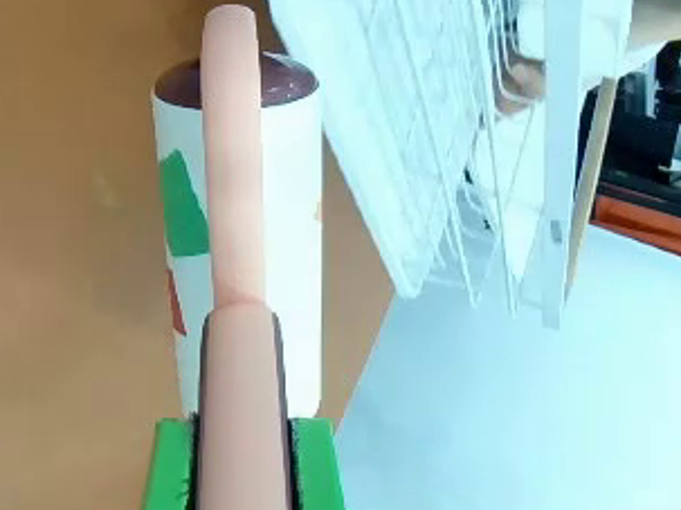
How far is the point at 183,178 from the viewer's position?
183 mm

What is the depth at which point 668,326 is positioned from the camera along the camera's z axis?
1.678 metres

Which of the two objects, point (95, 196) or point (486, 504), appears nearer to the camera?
point (95, 196)

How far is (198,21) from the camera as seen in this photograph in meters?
0.589

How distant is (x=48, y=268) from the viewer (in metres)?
0.522

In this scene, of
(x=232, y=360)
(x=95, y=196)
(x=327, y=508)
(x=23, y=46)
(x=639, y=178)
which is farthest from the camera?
(x=639, y=178)

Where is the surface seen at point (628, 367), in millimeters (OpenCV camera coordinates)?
(621, 238, 1673)

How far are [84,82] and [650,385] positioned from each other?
1.467m

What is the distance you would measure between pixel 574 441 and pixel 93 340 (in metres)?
1.307

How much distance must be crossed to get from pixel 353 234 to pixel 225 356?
76.6 centimetres

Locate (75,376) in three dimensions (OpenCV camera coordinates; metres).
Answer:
(-0.195, 0.091, 0.577)

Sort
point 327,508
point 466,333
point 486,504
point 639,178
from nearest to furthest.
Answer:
1. point 327,508
2. point 486,504
3. point 466,333
4. point 639,178

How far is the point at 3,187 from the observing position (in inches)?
18.42

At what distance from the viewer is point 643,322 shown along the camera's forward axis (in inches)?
66.71

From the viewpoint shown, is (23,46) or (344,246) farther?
(344,246)

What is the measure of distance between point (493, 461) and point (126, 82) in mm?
1352

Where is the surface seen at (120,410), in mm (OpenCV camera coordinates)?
(-177, 127, 637)

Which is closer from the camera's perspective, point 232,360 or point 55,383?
point 232,360

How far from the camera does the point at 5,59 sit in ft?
1.449

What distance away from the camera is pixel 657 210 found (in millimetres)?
3074

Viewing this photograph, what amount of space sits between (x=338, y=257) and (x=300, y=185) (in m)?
0.718

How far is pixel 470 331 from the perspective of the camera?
177.3 cm

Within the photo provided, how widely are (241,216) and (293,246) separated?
0.030 metres
